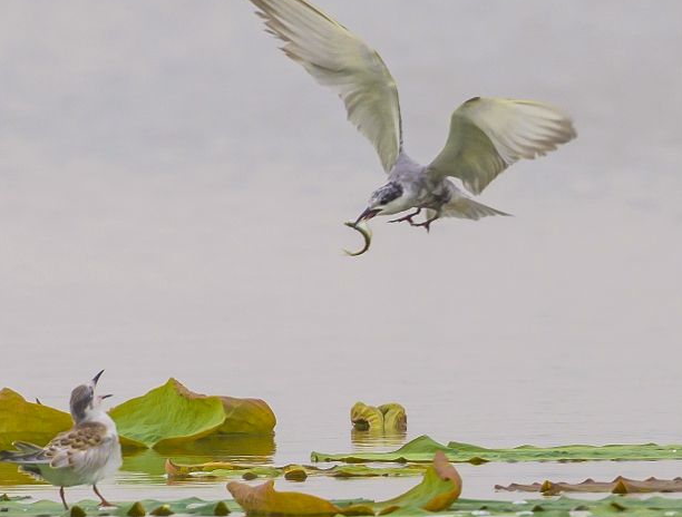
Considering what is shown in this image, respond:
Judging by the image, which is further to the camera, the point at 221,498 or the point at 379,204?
the point at 379,204

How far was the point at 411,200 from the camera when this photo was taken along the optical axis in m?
14.5

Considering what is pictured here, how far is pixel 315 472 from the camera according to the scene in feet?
39.7

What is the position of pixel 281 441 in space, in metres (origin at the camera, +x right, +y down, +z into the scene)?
(-0.44, 1.34, 14.58)

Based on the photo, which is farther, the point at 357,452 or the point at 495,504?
the point at 357,452

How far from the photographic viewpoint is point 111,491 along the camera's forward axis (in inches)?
447

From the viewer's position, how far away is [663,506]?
31.8 ft

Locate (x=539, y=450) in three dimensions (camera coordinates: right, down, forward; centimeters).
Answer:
(131, 126, 1308)

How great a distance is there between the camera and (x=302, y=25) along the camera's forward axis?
14.8 m

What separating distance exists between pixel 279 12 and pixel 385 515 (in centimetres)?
594

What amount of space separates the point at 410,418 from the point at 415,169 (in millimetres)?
2744

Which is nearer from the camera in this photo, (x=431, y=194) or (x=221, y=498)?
(x=221, y=498)

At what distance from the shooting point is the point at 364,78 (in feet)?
48.9

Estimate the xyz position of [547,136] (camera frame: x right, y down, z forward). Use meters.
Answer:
(1.44, -0.85, 13.89)

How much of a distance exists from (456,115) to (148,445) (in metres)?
3.20

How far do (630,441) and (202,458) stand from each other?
10.2ft

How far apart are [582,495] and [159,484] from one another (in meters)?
2.71

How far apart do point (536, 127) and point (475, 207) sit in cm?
124

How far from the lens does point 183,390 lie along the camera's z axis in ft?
47.2

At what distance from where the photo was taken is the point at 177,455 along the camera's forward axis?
45.2 ft

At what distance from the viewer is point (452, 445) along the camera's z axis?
13123 millimetres
